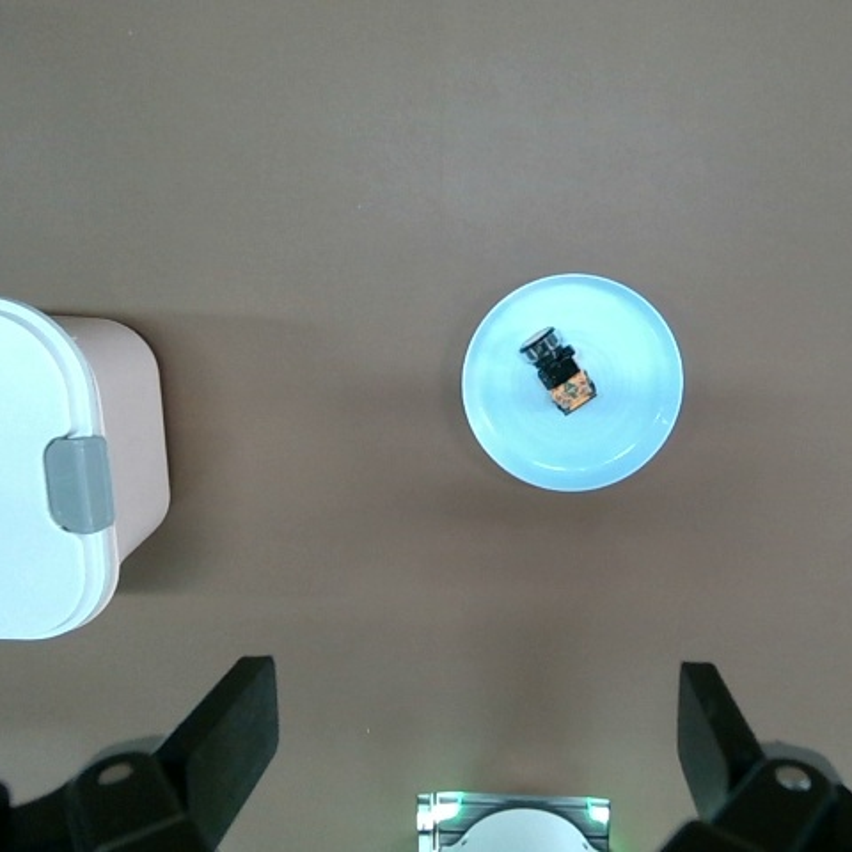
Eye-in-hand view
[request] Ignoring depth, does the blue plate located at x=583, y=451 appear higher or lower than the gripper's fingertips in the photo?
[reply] In the photo, the blue plate located at x=583, y=451 appears higher than the gripper's fingertips.
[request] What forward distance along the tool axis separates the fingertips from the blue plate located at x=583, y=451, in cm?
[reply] About 44.4 cm, forward only.
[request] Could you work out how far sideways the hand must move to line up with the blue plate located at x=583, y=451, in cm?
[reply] Probably 6.2 cm right.
